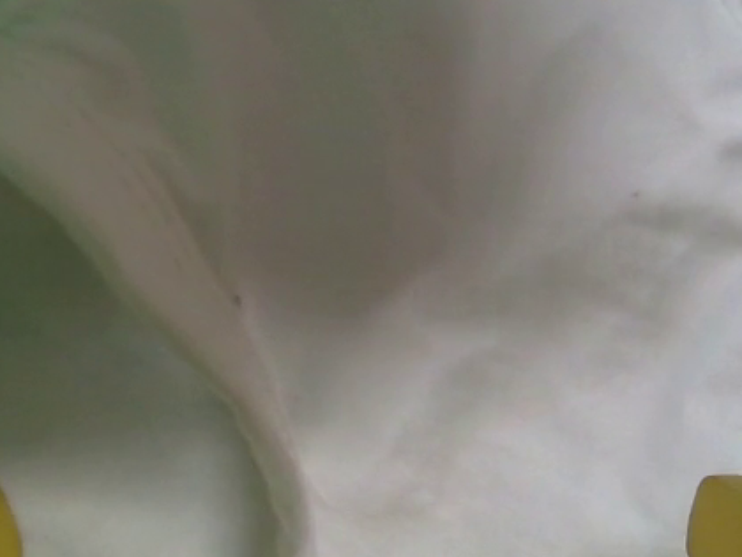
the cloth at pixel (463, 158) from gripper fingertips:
6.5 centimeters
